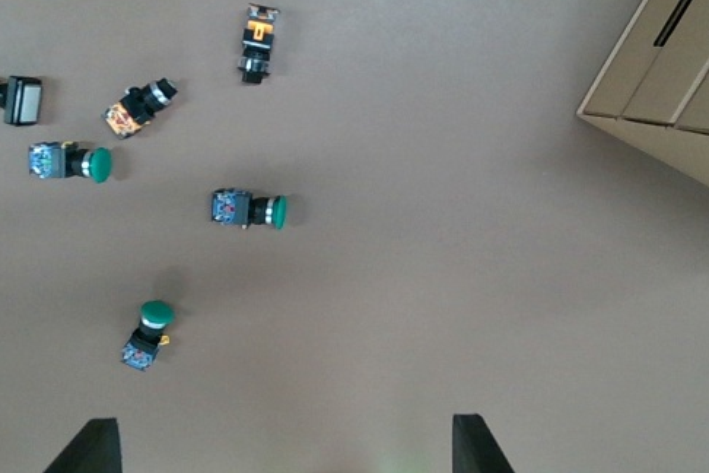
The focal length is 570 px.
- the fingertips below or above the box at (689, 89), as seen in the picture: below
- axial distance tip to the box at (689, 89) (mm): 290
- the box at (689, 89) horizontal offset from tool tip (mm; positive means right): +301
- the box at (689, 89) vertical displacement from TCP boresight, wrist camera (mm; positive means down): -129
